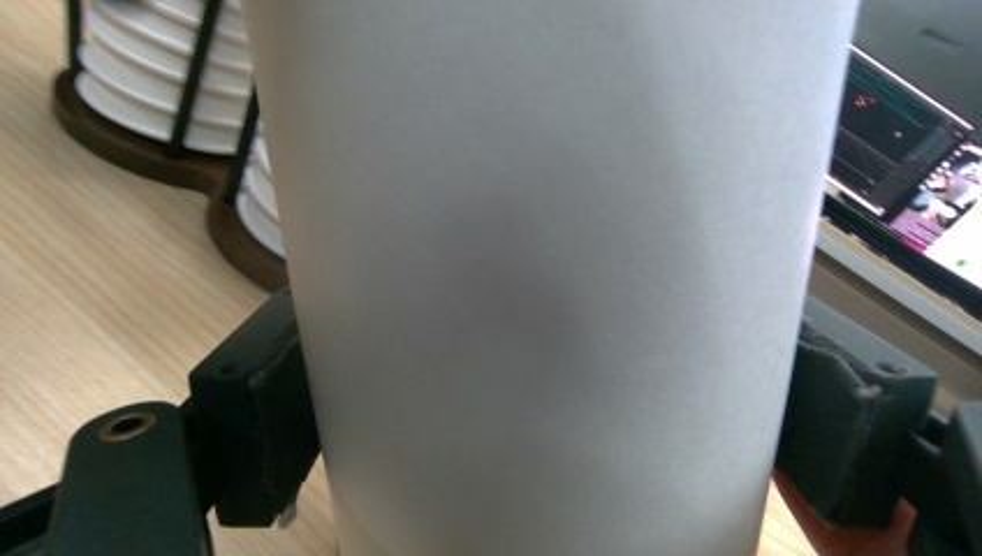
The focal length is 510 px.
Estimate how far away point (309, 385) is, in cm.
7.5
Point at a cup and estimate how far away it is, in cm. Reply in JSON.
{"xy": [543, 279], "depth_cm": 4.8}
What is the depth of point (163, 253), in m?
0.20
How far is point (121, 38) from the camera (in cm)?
21.3
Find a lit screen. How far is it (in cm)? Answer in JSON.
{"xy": [915, 149], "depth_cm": 157.6}
